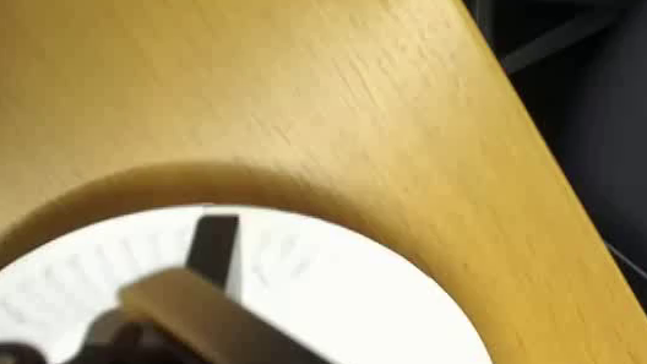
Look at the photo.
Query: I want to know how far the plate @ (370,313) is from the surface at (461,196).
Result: 0.055 metres.
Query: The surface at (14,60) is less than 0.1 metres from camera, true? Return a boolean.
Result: False
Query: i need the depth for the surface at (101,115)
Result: 0.303 metres.
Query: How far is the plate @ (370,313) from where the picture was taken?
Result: 0.339 metres.
